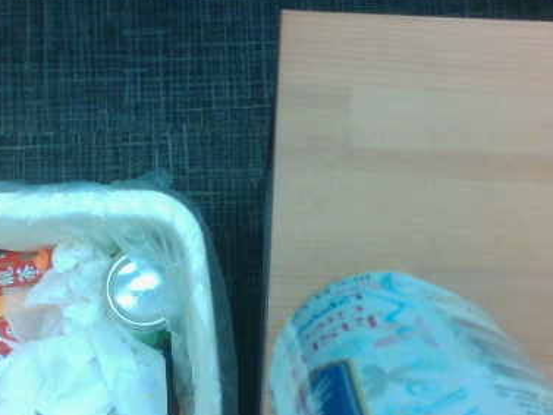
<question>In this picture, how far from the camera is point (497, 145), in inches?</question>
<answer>17.6 in</answer>
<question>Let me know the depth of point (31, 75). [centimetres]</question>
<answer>89.2 cm</answer>
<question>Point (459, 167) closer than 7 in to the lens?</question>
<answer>no</answer>
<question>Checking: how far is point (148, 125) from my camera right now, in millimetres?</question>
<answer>890 mm</answer>
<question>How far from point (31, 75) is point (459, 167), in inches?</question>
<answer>22.5 in</answer>
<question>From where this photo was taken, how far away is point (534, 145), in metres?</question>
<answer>0.448 m</answer>
